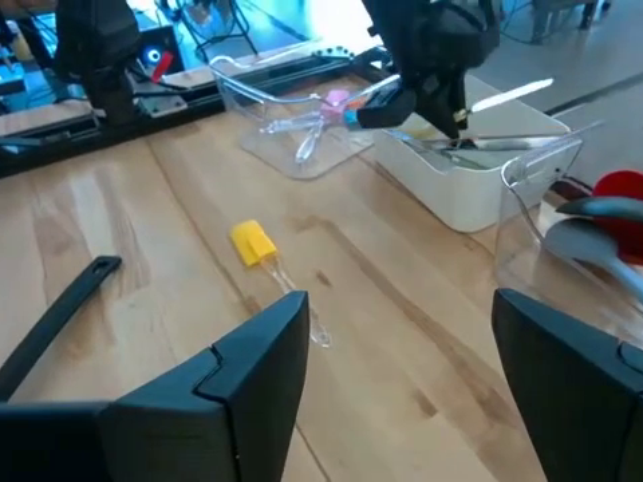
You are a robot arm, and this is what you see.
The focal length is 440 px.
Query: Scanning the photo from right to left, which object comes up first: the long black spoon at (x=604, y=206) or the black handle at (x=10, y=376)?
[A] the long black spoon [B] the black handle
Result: [A]
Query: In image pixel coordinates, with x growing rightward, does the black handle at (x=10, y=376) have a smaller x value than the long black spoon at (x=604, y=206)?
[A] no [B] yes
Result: [B]
